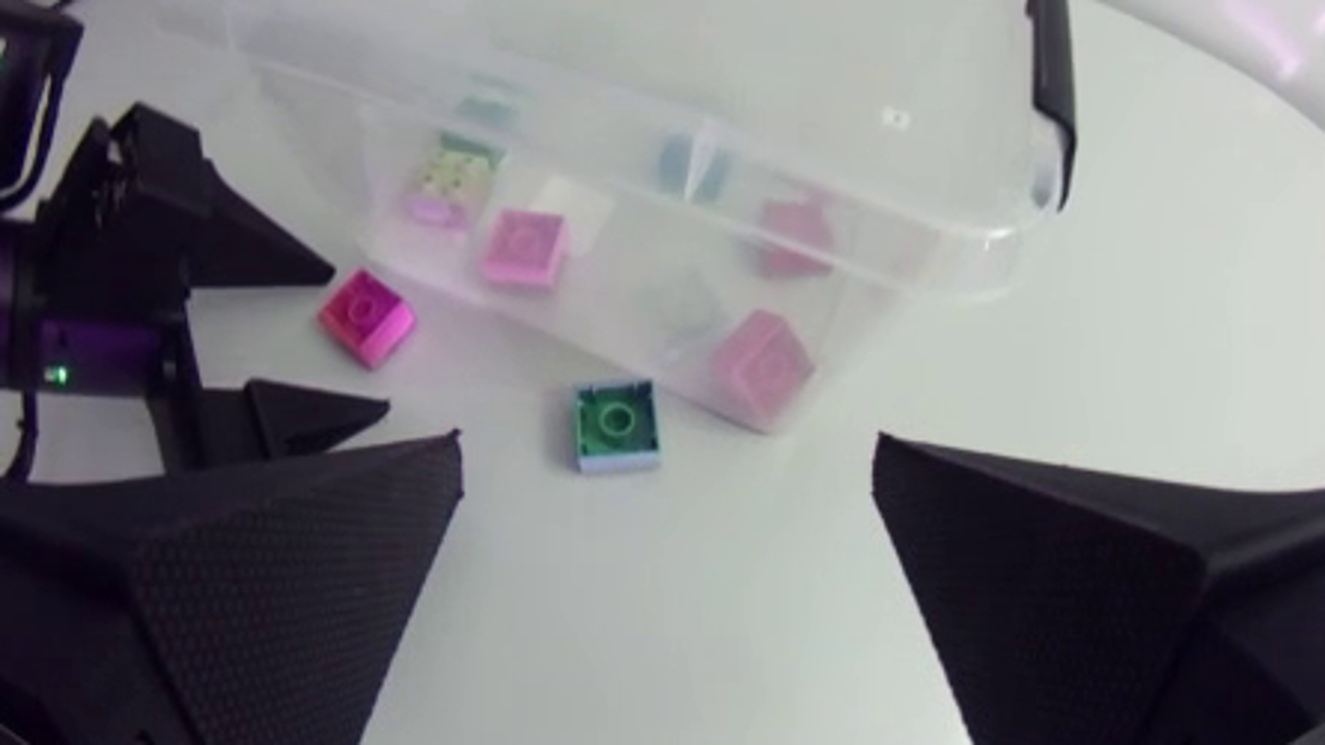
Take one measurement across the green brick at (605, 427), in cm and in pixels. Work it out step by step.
True size ≈ 3.3 cm
Endpoints: (573, 427), (656, 427)
Size in the image = 656 - 573 = 83 px
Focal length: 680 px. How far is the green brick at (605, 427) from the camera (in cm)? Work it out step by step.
Depth = focal length * true size / size in the image = 680 * 3.3 / 83 = 27.0 cm
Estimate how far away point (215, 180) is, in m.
0.233
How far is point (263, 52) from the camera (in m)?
0.155
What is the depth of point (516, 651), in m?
0.224
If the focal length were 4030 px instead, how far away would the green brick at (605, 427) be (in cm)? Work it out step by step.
Depth = focal length * true size / size in the image = 4030 * 3.3 / 83 = 160.2 cm
